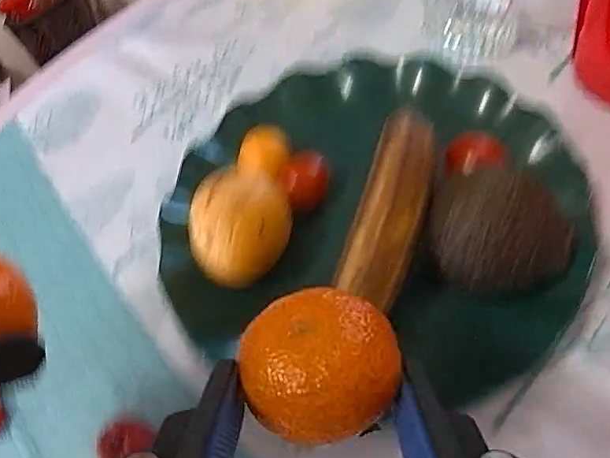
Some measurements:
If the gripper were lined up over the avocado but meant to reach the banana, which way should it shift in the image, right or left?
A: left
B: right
A
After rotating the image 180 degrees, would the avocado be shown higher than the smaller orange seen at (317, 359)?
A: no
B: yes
A
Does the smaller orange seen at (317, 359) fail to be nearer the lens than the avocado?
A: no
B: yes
A
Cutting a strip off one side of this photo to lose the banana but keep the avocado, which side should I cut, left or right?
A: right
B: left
B
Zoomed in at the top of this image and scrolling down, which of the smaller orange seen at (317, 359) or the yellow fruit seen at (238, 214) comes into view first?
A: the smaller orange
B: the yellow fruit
B
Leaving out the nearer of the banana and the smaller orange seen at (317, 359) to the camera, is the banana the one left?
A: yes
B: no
A
